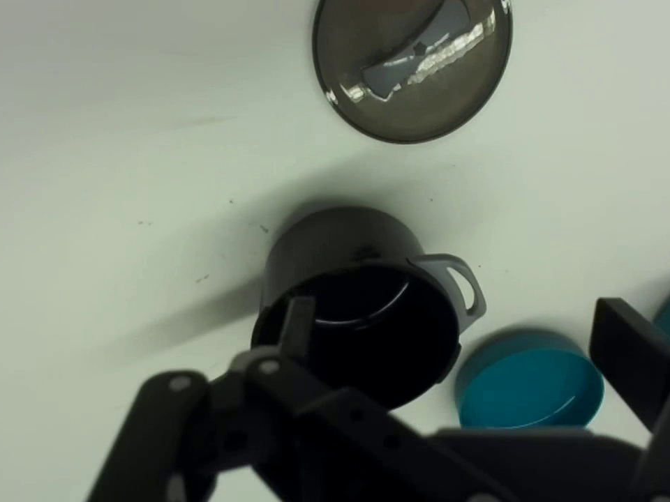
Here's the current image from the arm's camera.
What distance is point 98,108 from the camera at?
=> 299 millimetres
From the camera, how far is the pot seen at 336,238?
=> 292 millimetres
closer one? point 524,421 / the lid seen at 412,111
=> The lid seen at 412,111
